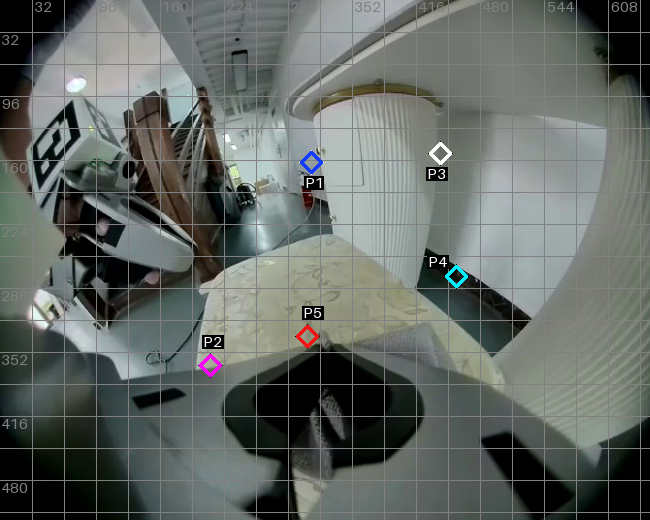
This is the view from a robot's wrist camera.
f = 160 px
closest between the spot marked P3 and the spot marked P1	the spot marked P3
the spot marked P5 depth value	12 cm
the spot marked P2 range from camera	11 cm
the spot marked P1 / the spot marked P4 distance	196 cm
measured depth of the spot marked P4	64 cm
